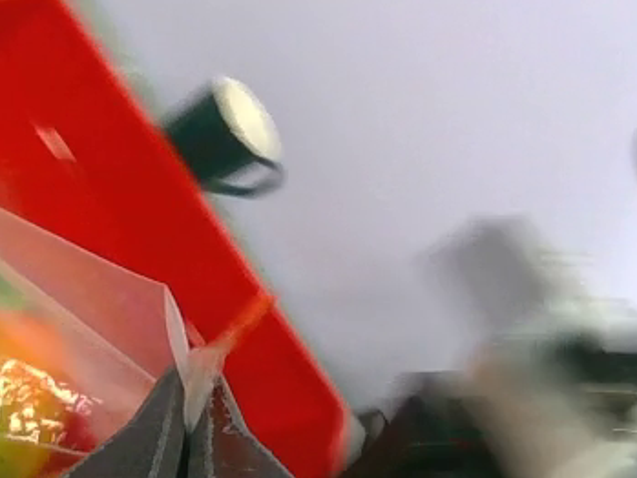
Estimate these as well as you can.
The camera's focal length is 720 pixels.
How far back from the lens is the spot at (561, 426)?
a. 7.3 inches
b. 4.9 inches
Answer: a
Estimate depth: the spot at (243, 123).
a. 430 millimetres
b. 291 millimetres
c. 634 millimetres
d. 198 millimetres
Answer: c
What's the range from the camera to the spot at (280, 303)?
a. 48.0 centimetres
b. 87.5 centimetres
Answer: b
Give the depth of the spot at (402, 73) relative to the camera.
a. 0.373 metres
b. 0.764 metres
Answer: b
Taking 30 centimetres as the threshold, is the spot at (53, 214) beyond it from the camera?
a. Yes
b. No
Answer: a
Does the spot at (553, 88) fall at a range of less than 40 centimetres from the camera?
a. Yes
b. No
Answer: b
